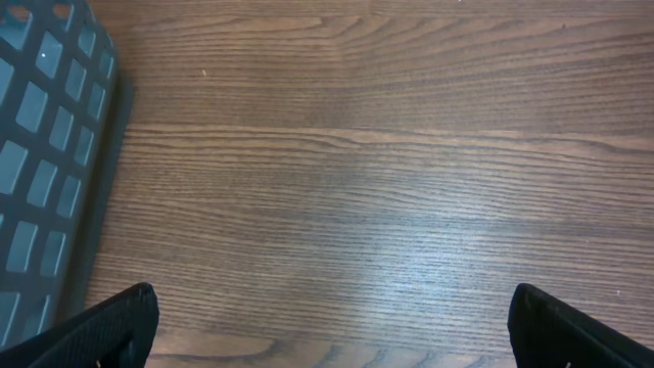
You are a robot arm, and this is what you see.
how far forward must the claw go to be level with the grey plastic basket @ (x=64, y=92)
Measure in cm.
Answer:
13.5 cm
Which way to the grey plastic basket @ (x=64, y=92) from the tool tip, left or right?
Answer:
Left
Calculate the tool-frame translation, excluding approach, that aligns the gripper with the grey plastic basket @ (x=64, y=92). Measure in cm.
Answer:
16.2 cm to the left, 3.5 cm up
